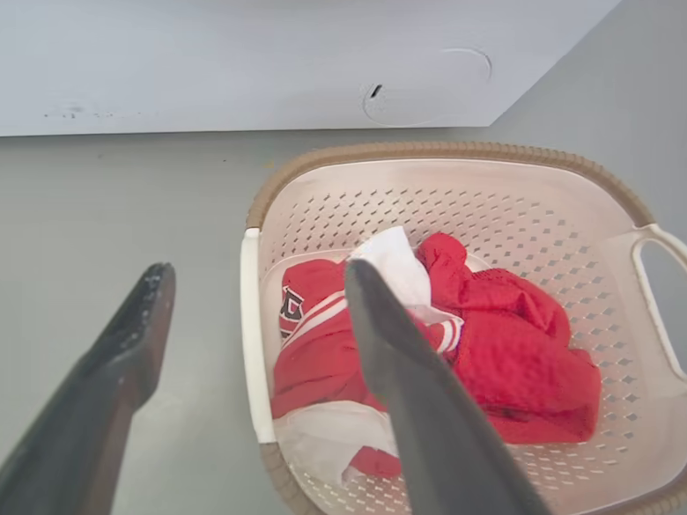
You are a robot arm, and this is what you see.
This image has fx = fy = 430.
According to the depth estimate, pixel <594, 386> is 14.1 inches from the camera.
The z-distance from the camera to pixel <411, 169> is 13.2 inches.
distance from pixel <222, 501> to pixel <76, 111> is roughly 14.0 inches
